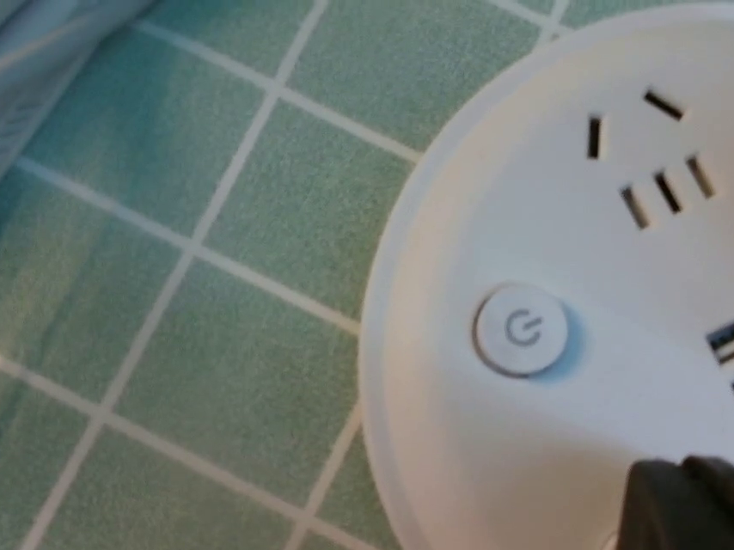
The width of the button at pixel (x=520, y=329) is 0.016 metres.
